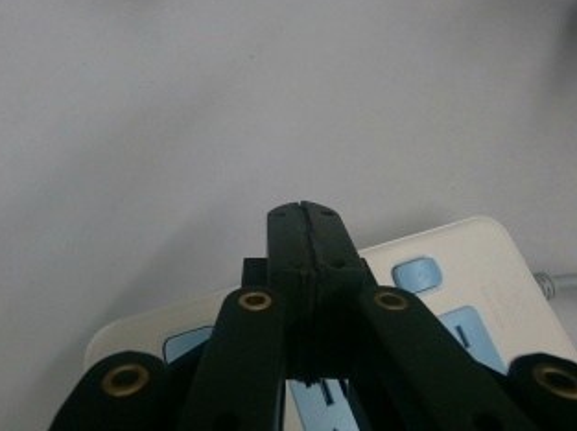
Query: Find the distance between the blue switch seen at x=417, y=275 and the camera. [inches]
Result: 6 inches
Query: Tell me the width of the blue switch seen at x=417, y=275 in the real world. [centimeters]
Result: 1 centimeter
